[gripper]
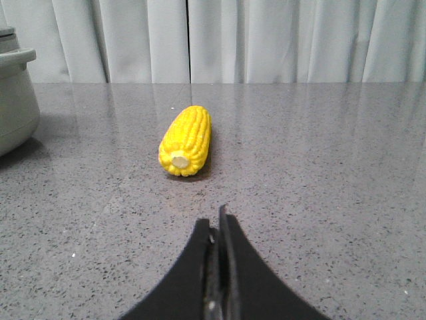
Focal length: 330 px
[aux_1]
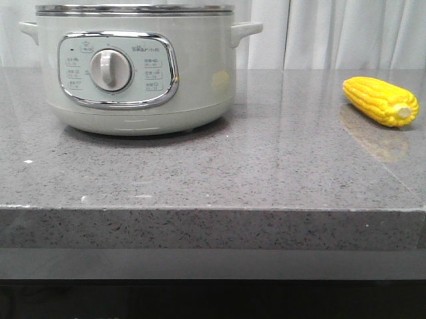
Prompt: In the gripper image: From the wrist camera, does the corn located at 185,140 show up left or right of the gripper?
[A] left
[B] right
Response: [A] left

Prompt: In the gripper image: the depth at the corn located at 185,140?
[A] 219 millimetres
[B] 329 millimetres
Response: [B] 329 millimetres

